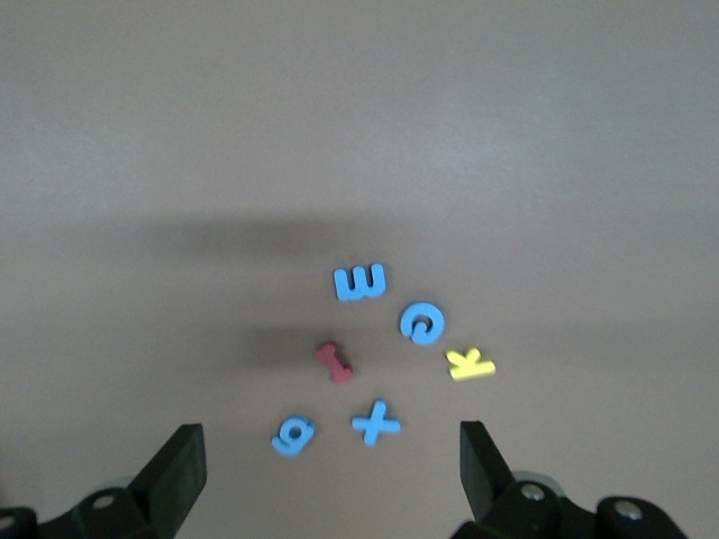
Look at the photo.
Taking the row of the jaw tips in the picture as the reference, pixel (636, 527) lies below it.
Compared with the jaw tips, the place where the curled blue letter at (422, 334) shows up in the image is higher.
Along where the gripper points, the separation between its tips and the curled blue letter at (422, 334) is 15.9 centimetres.
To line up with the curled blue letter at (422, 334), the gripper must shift right.
